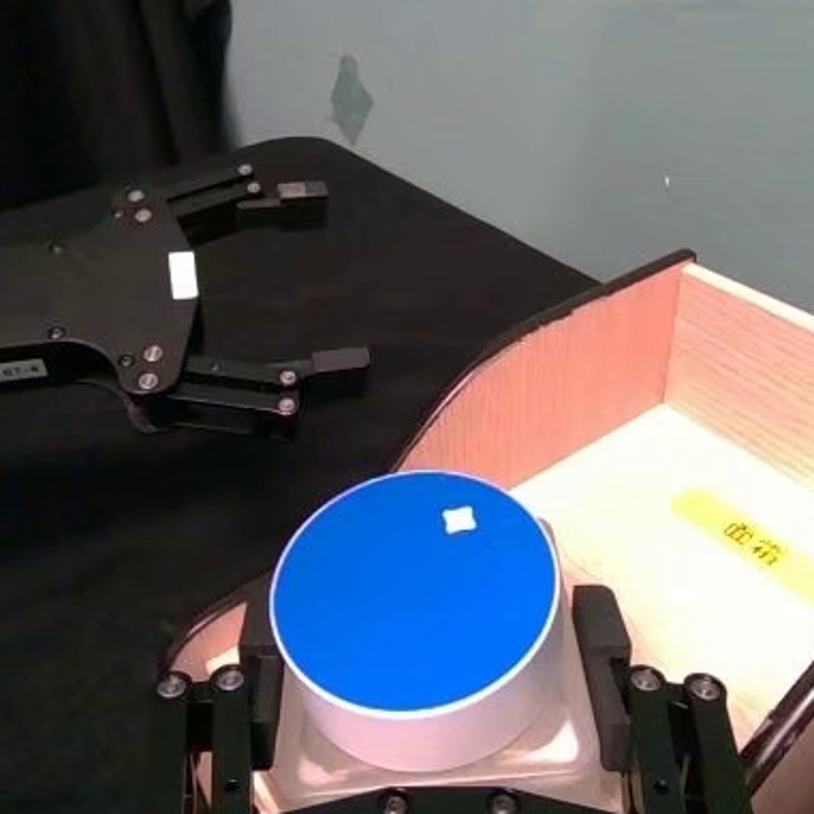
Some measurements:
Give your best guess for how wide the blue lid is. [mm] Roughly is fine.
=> 46 mm
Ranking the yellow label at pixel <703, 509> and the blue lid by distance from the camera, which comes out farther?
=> the yellow label
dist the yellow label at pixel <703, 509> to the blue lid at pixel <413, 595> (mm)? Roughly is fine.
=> 144 mm
